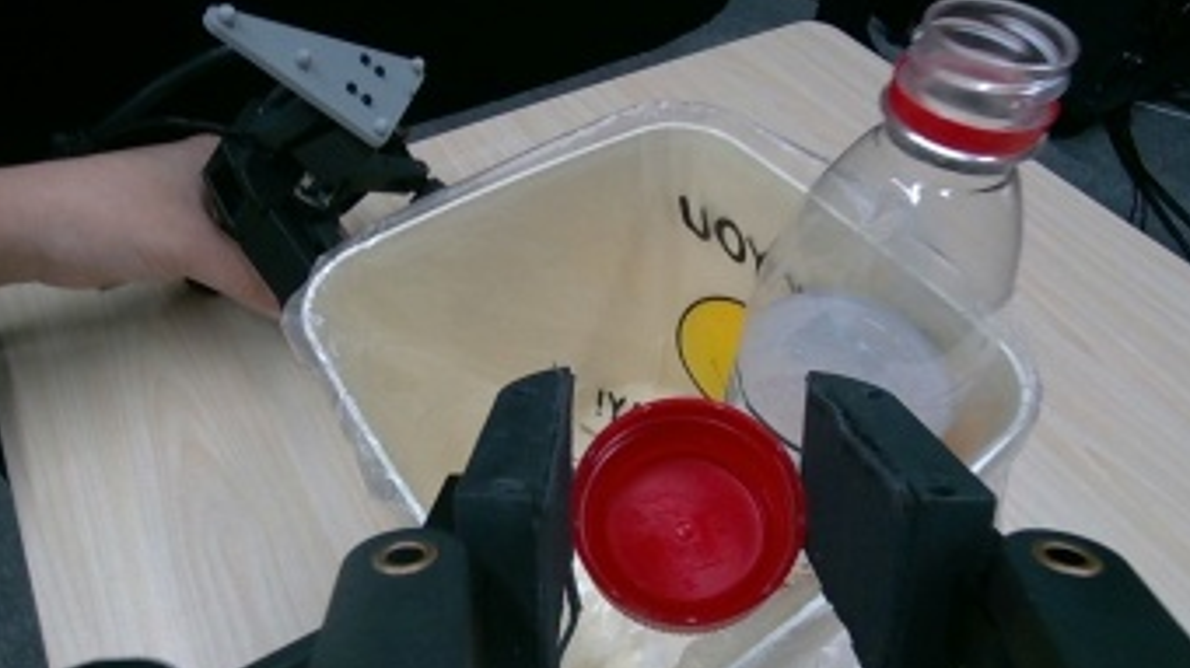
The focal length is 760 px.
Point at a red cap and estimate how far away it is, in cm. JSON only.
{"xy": [687, 515], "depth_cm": 10.0}
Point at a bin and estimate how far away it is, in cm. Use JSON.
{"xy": [407, 292], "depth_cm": 24.1}
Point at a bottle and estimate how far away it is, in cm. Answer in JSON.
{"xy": [915, 239], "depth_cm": 15.8}
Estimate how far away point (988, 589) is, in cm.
7.1
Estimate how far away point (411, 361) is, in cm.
25.7
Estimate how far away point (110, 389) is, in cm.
36.0
